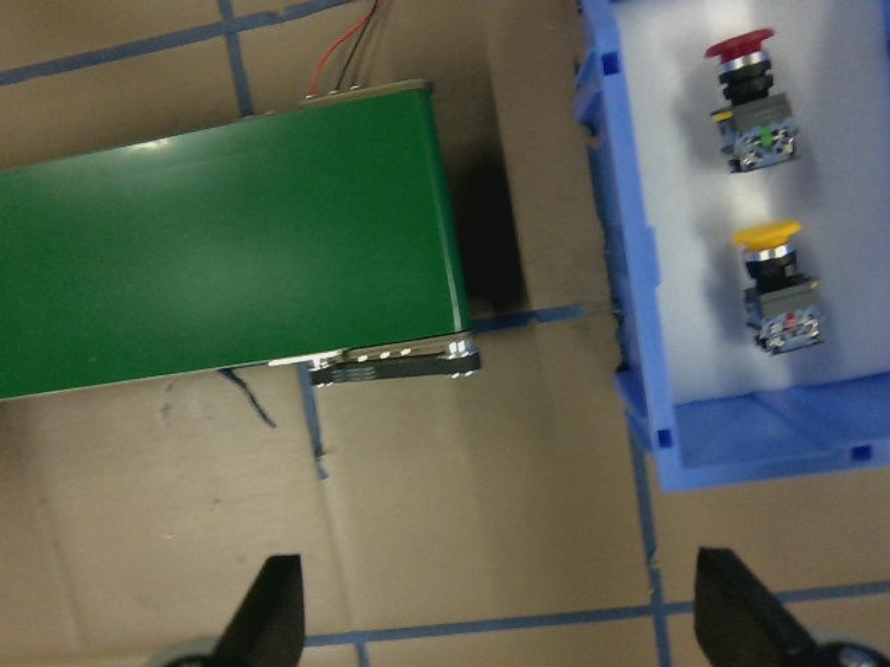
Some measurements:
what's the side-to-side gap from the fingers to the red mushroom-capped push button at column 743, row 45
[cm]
16 centimeters to the right.
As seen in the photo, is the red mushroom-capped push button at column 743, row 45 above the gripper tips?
Yes.
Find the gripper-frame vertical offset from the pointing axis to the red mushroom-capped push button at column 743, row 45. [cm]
20 centimeters up.
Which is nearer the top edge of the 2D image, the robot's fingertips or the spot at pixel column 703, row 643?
The robot's fingertips.
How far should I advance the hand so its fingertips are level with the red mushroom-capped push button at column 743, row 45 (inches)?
9 inches.
